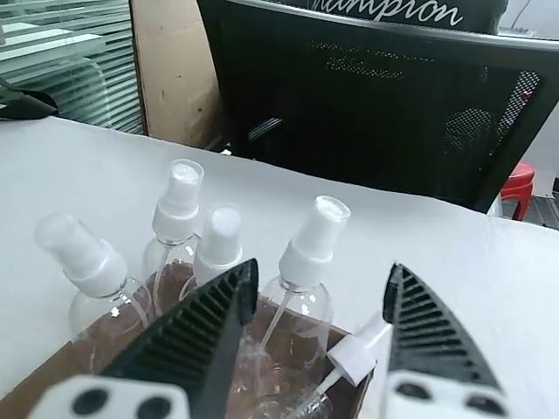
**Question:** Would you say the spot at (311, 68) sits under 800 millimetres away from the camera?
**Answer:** Yes.

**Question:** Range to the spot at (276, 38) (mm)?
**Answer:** Around 469 millimetres.

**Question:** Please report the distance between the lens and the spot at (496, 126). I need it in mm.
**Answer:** Around 466 millimetres.

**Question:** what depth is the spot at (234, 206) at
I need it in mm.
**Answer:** Around 428 millimetres.

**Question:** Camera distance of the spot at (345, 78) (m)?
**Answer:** Around 0.473 metres.

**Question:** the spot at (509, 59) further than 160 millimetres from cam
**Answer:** Yes.

